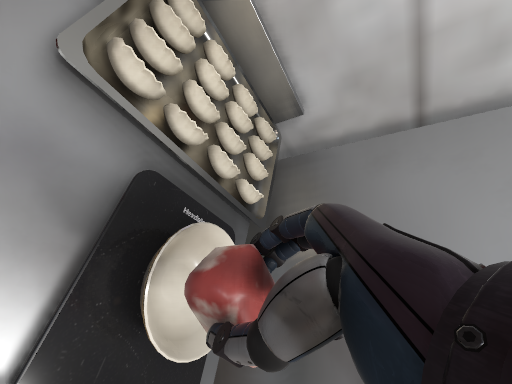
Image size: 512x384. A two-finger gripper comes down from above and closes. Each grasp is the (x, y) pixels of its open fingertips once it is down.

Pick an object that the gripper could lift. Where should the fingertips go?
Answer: [[212, 64], [230, 58]]

